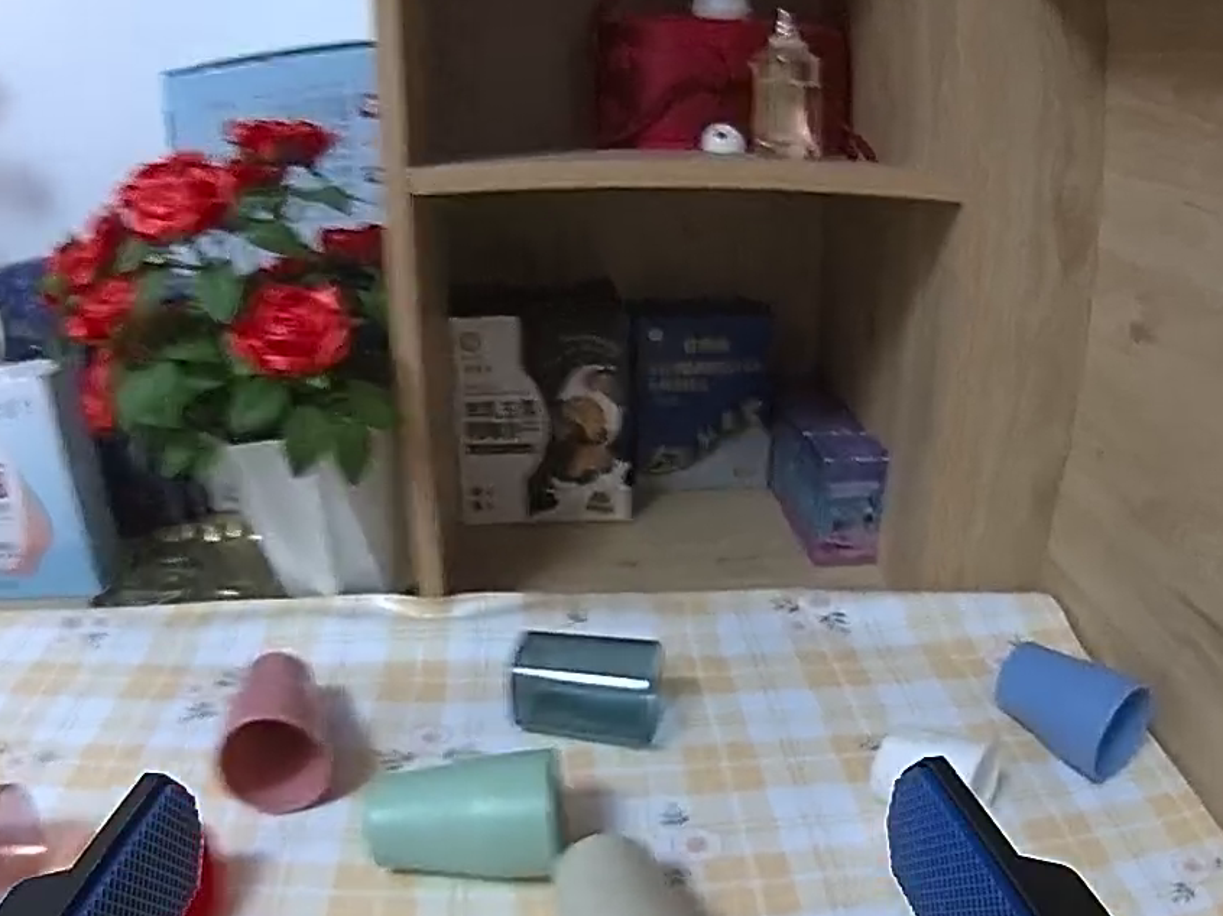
If this photo were rotated 90 degrees counterclockwise, would the teal cup near (587, 687) end up above or below the blue cup near (1073, 708)?
a) below
b) above
Answer: a
If this photo is mirrored horizontally, which side of the teal cup near (587, 687) will the blue cup near (1073, 708) be on, left or right?
a) left
b) right
Answer: a
Suppose the image were accidentally flipped top-to-bottom. On which side of centre would the white pot near (318, 509) then be, left or right?
a) right
b) left
Answer: b
